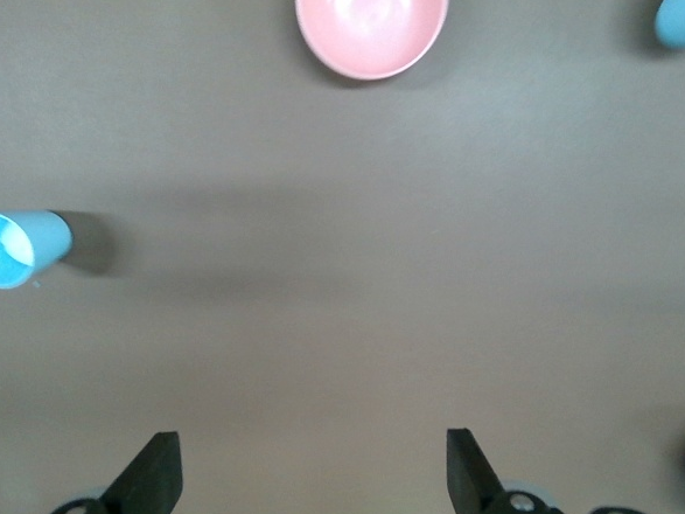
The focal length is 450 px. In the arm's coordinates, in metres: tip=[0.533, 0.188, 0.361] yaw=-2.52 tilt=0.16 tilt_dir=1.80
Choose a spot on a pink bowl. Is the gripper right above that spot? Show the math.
Pink bowl: at (368, 32)
Spot straight below the gripper: (353, 237)
Gap right in the picture ≈ 0.016 m
Gap up in the picture ≈ 0.211 m
Picture right, in the arm's axes = (cos(yaw), sin(yaw)) = (cos(-2.52), sin(-2.52)) = (-0.813, -0.582)
Picture up, in the arm's axes = (-sin(yaw), cos(yaw)) = (0.582, -0.813)
Move = gap right × picture right + gap up × picture up = 0.016 × (-0.813, -0.582) + 0.211 × (0.582, -0.813) = (0.110, -0.181) m
Goal = tip + move = (0.533, 0.188) + (0.110, -0.181) = (0.643, 0.007) m
Length of the move = √(0.110² + (-0.181)²) = 0.212 m
Lined up (within 0.02 m)? 0.212 ≥ 0.02, so no
